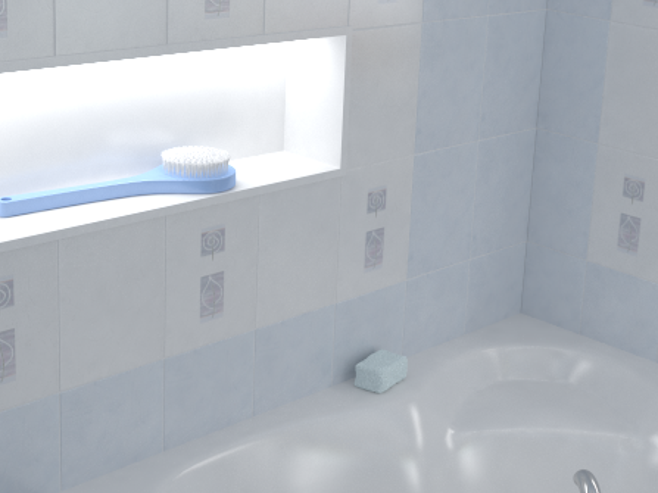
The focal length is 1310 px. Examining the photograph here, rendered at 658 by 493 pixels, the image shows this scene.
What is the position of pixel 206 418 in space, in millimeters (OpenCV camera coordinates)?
(-268, 383, 2991)

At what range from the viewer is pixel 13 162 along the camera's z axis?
106 inches

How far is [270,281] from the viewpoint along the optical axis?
302 cm

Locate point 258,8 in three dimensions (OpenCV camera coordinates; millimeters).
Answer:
(-149, -505, 2774)

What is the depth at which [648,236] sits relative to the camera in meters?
3.39

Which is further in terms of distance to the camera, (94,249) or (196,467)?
(196,467)

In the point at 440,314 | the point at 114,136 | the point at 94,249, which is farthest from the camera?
the point at 440,314

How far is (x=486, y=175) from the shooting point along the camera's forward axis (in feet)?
11.4

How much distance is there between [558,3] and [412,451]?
1249mm

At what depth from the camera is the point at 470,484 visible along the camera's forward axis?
10.6 ft

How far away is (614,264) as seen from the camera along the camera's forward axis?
11.4ft

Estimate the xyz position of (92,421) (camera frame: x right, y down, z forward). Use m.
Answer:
(-0.48, 0.36, 2.76)

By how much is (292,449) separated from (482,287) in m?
0.82

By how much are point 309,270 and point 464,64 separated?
678 mm

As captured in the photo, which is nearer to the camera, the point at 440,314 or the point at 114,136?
the point at 114,136

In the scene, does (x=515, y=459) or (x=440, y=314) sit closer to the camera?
(x=515, y=459)

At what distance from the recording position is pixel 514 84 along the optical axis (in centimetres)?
346

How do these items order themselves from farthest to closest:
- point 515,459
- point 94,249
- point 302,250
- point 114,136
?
point 515,459 → point 302,250 → point 114,136 → point 94,249

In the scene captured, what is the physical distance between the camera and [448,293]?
3499 millimetres

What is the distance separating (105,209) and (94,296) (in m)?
0.18

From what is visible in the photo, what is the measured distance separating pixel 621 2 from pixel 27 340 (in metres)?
1.71

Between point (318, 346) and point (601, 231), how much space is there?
866 millimetres

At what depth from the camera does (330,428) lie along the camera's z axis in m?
3.11
